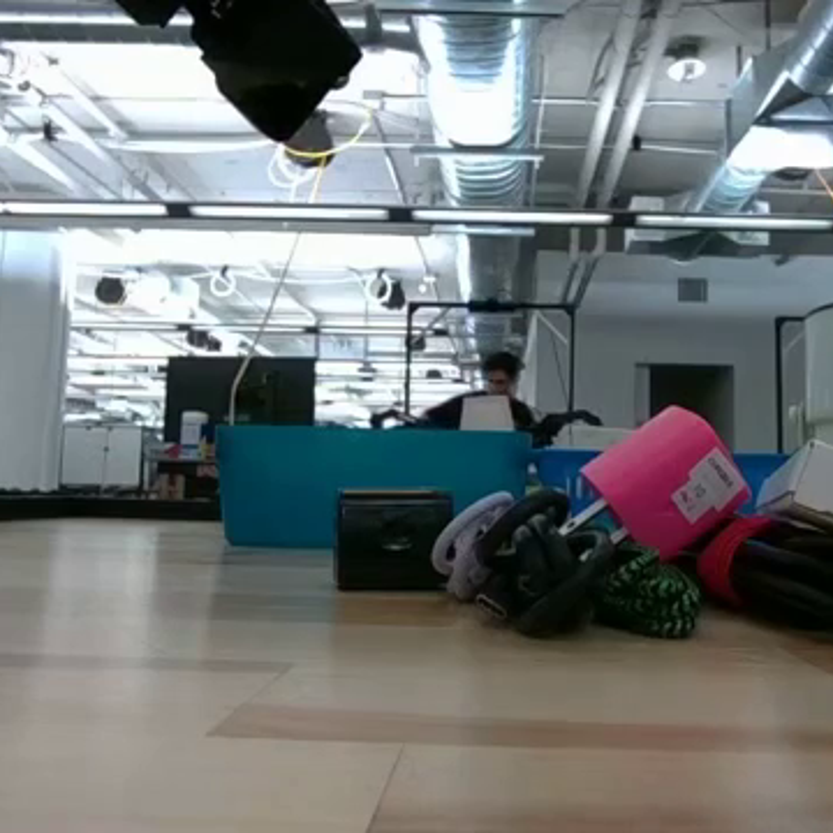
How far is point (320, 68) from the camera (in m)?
0.275
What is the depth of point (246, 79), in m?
0.304
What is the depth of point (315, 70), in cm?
27.7
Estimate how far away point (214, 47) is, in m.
0.297
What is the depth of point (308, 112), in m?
0.362
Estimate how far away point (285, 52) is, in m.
0.278
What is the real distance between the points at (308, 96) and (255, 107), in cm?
3.0
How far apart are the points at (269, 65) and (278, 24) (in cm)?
1.6
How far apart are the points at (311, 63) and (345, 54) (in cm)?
1.7
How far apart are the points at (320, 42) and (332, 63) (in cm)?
1.0
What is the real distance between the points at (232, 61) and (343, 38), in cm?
5.3
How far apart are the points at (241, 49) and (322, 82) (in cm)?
7.2
